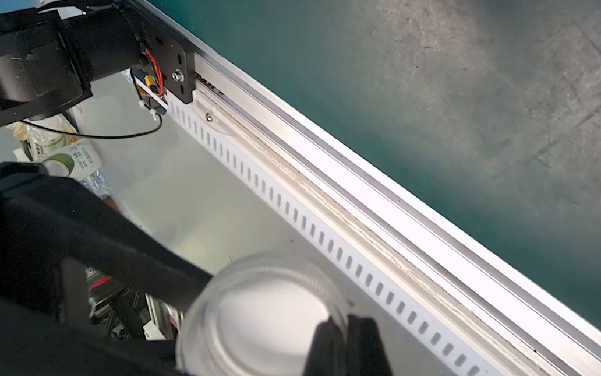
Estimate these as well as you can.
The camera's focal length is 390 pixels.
the spot at pixel <431, 39> distance from lens: 203 millimeters
depth reading for the spot at pixel <369, 182>: 296 millimeters
dist the spot at pixel <94, 223> to the spot at pixel <596, 119>: 205 millimeters
depth to the spot at pixel <596, 119>: 168 millimeters
closest to lens, the spot at pixel <478, 353> or the spot at pixel <128, 137>: The spot at pixel <478, 353>
straight-line distance the spot at pixel <478, 353> to the spot at pixel <128, 137>: 527 millimeters
measured depth of the spot at pixel <338, 153>: 305 millimeters
